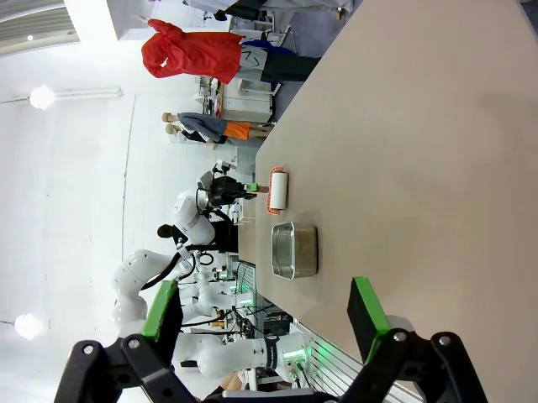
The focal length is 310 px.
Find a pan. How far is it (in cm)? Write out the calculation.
Location: (294, 249)
Endpoints: (295, 222), (295, 278)
Size in the image = 278 − 222 = 56 px
Actual size ≈ 11.2 cm
Distance = focal length × actual size / size in the image = 310 × 11.2 / 56 = 62.0 cm
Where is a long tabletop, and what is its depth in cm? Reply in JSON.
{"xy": [421, 133], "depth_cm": 32.1}
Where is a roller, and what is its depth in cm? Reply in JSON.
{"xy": [279, 191], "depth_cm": 83.8}
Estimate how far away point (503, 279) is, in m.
0.205
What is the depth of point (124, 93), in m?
4.925
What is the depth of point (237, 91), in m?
4.385
